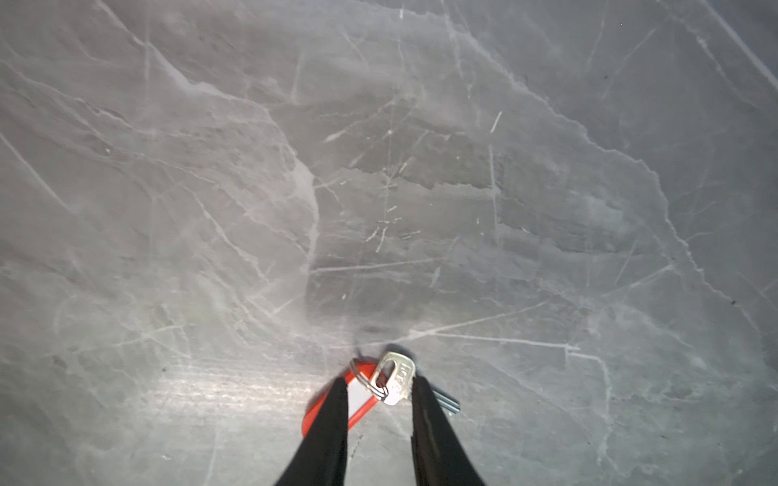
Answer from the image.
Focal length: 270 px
Is the silver key near (395, 375) left or right of the gripper, and by how much?
1.0cm to the right or so.

How distant is the red tag near (365, 369) from the gripper fingertips?
5.1cm in a straight line.

remaining gripper advance to the silver key near (395, 375)?
The silver key near (395, 375): 3.6cm.

